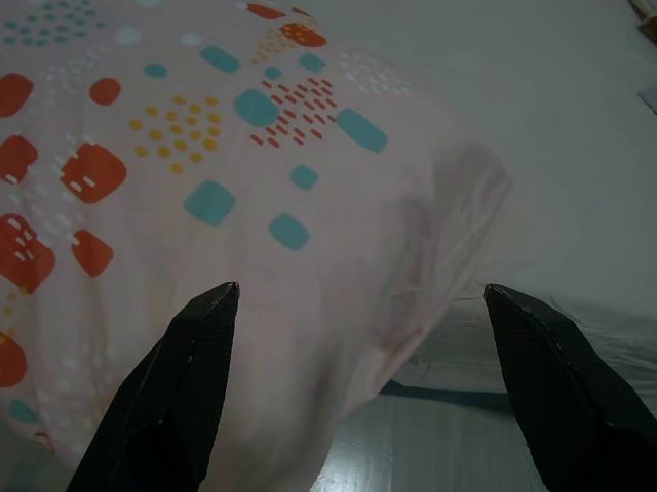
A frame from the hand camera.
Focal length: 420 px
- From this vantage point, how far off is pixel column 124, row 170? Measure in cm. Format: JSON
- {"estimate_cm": 25.0}
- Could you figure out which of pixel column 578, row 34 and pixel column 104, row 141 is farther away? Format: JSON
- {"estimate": "pixel column 578, row 34"}
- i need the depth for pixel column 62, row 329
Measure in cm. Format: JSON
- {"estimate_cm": 23.4}
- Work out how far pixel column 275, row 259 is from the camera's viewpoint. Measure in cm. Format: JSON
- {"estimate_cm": 24.7}
